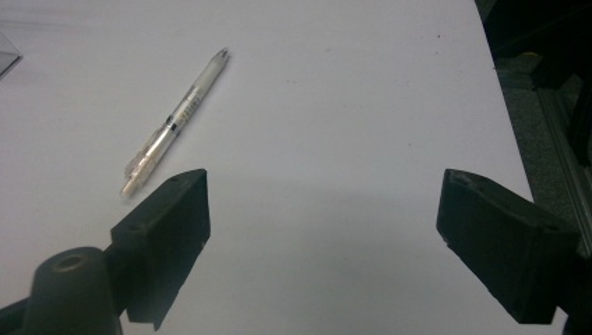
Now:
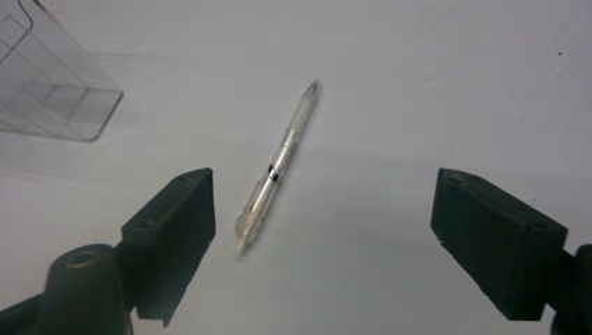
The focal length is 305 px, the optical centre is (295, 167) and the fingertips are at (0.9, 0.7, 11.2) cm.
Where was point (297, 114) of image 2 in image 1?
[204, 74]
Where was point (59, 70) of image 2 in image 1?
out of view
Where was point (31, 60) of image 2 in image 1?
out of view
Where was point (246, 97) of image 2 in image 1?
[157, 61]
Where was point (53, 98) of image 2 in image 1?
out of view
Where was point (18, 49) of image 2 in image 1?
out of view
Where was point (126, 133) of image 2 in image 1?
[22, 91]
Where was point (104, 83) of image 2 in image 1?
[3, 47]
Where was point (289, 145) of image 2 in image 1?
[191, 100]
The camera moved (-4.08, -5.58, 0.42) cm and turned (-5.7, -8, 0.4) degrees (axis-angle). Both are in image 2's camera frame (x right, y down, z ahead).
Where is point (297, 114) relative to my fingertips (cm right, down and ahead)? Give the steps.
In image 1: (204, 74)
Lens distortion: small
With the camera's turn undone = (204, 74) rotated by (5.7, 8, -0.4) degrees = (246, 44)
Disparity in y = 44 - 114 = -70 px
Pixels from centre = 44 - 167 = -123 px
Depth = (focal length * move down - pixels from centre * move ahead) / disparity = (305 * (-5.58) - (-123) * 0.42) / (-70) = (-1701.9 - (-51.66)) / (-70) = -1650.24 / (-70) = 23.6 cm
Right of the camera = (x - centre x) * depth / focal length = (297 - 295) * 23.6 / 305 = 0.2 cm
Down from the camera = (y - centre y) * depth / focal length = (114 - 167) * 23.6 / 305 = -4.1 cm
From the fingertips = (right, down, depth) - fingertips = (0.2, -4.1, 23.6) - (0.9, 0.7, 11.2) = (-0.7, -4.8, 12.4) cm
Would the fingertips close on that exact spot? no
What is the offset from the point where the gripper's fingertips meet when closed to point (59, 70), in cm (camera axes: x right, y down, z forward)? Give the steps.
In image 1: out of view, so can't triangulate
Depth ~ 23.7 cm
Right of the camera ~ -18.6 cm
Down from the camera ~ -7.6 cm
From the fingertips = (right, down, depth) - fingertips = (-18.6, -7.6, 23.7) - (0.9, 0.7, 11.2) = (-19.5, -8.3, 12.5) cm
Would the fingertips close on that exact spot? no
